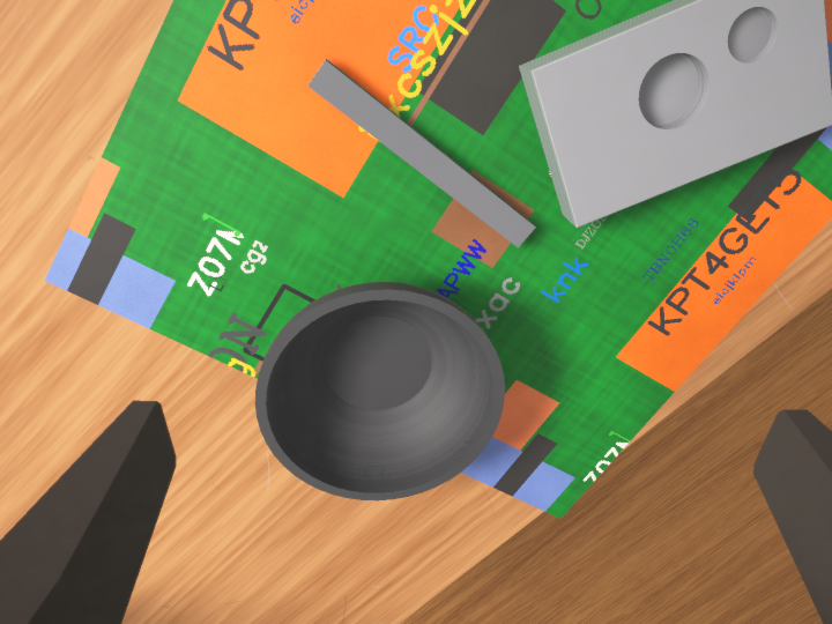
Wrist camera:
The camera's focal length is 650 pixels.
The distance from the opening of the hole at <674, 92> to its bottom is 8 millimeters.
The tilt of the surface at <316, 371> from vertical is 59°.
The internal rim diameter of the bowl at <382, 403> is 89 millimeters.
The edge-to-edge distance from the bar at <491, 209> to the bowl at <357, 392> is 34 millimeters.
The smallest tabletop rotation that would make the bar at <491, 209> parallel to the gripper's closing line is 38°.
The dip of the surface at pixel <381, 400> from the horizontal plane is 0°.
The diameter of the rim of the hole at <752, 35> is 18 millimeters.
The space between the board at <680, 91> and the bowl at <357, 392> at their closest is 52 millimeters.
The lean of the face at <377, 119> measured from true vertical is 90°.
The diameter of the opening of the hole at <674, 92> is 26 millimeters.
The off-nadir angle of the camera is 26°.
